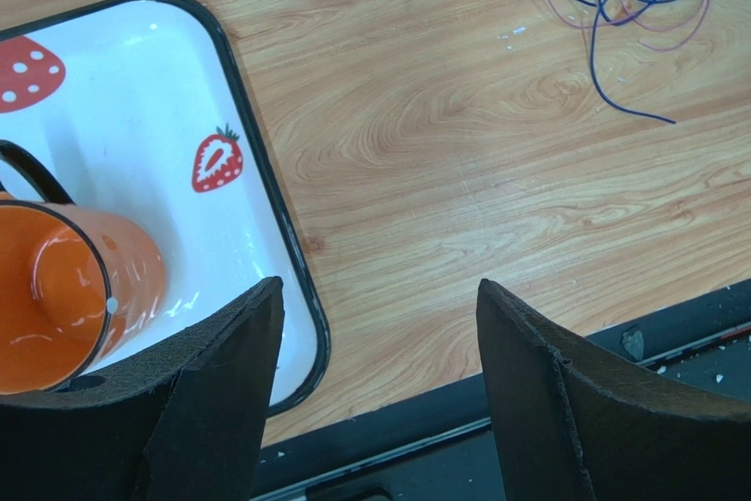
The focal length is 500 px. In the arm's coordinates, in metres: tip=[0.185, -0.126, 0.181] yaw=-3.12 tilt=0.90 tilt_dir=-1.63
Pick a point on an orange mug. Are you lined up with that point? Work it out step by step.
Orange mug: at (12, 294)
Where the gripper would land if lowered vertically: (355, 264)
Gap right in the image ≈ -0.193 m
Gap up in the image ≈ -0.017 m
Image right, in the arm's axes = (cos(yaw), sin(yaw)) = (cos(-3.12), sin(-3.12)) = (-1.000, -0.022)
Image up, in the arm's axes = (-sin(yaw), cos(yaw)) = (0.022, -1.000)
Move = gap right * image right + gap up * image up = -0.193 * (-1.000, -0.022) + (-0.017) * (0.022, -1.000) = (0.193, 0.021) m
New position = tip + move = (0.185, -0.126) + (0.193, 0.021) = (0.378, -0.105) m
Length of the move = sqrt(0.193^2 + 0.021^2) = 0.194 m
Lined up (within 0.02 m)? 0.194 >= 0.02, so no
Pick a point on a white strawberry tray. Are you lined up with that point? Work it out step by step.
White strawberry tray: at (231, 99)
Where the gripper would land if lowered vertically: (355, 264)
Gap right in the image ≈ -0.079 m
Gap up in the image ≈ 0.102 m
Image right, in the arm's axes = (cos(yaw), sin(yaw)) = (cos(-3.12), sin(-3.12)) = (-1.000, -0.022)
Image up, in the arm's axes = (-sin(yaw), cos(yaw)) = (0.022, -1.000)
Move = gap right * image right + gap up * image up = -0.079 * (-1.000, -0.022) + 0.102 * (0.022, -1.000) = (0.081, -0.100) m
New position = tip + move = (0.185, -0.126) + (0.081, -0.100) = (0.266, -0.226) m
Length of the move = sqrt(0.081^2 + (-0.100)^2) = 0.129 m
Lined up (within 0.02 m)? 0.129 >= 0.02, so no
